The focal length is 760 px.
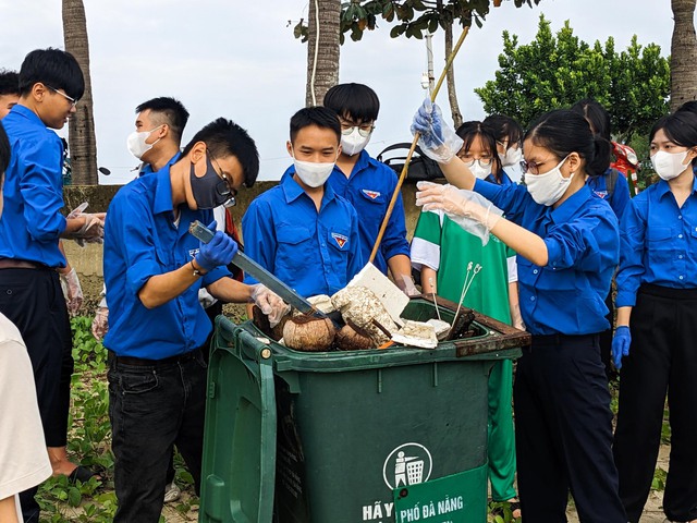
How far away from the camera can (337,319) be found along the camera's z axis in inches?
99.4

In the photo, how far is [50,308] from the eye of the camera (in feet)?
11.0

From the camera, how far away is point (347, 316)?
243 centimetres

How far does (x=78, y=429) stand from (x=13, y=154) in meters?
2.09

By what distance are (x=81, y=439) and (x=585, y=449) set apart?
2.91 m

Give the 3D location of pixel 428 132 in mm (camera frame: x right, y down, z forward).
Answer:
(335, -540, 3191)

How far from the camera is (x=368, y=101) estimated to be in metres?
3.66

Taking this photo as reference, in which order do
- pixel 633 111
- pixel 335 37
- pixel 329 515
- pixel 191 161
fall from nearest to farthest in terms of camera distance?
pixel 329 515, pixel 191 161, pixel 335 37, pixel 633 111

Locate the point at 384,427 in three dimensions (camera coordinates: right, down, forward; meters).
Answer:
(0.11, 0.49, 2.26)

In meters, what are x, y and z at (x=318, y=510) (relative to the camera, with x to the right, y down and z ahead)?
(-0.09, 0.74, 2.27)

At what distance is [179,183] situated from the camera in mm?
2637

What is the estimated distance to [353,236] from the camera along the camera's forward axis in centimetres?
316

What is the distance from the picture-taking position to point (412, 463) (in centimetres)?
232

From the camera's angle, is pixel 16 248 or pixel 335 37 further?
pixel 335 37

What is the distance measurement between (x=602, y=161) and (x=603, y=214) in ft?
0.93

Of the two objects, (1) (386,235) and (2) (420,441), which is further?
(1) (386,235)

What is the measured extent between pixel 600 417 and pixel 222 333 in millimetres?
1421

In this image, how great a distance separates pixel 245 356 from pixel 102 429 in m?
2.46

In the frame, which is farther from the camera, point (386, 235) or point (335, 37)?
point (335, 37)

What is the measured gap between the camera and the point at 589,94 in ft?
95.7

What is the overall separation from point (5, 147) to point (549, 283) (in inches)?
78.5

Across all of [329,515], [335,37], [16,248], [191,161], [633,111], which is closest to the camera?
[329,515]

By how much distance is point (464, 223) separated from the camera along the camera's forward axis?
2691 mm
